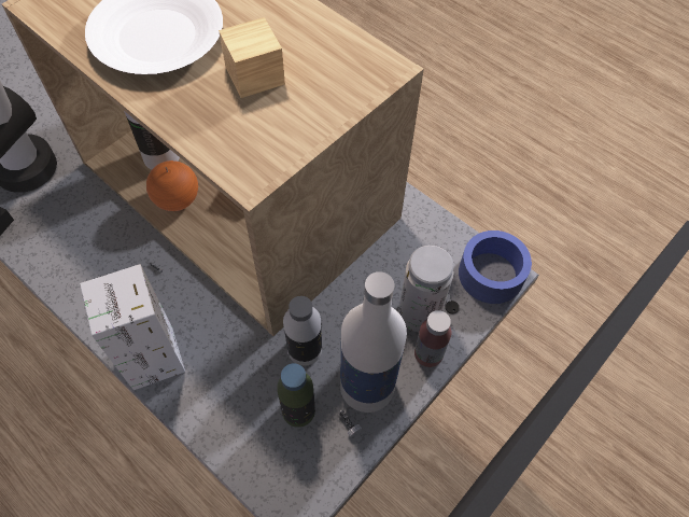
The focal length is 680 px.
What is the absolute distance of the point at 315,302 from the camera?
39.75 inches

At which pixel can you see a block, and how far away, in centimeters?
[252,57], 73.9 centimeters

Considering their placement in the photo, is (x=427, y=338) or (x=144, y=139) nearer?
(x=427, y=338)

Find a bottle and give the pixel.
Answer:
[296, 395]

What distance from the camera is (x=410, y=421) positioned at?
0.92 metres

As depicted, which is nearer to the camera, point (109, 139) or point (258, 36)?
point (258, 36)

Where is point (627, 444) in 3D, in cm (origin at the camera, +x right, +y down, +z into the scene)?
(72.8, 47.8, 174.3)

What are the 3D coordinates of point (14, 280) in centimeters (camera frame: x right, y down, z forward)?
(-95.6, 6.4, 195.9)

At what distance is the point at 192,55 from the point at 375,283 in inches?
13.98

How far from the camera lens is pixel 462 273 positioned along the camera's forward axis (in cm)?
101.1

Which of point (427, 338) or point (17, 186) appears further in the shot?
point (17, 186)

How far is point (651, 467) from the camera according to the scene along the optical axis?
171.4 cm

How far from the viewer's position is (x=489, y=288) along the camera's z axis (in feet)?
3.20

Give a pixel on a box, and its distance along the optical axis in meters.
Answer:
[131, 326], 0.793 meters

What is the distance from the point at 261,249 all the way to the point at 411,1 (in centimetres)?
208.2

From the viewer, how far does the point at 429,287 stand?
86.5cm

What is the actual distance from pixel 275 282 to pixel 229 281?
0.557ft

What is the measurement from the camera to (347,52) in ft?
2.69

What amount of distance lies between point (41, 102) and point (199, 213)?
39.1cm

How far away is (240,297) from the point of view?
3.281 ft
